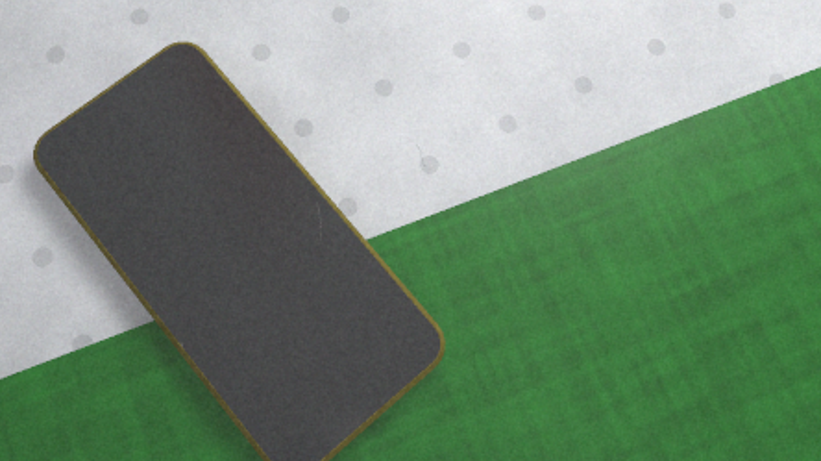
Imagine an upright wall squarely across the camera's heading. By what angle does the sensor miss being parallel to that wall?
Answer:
75°
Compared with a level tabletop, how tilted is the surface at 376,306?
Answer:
0°
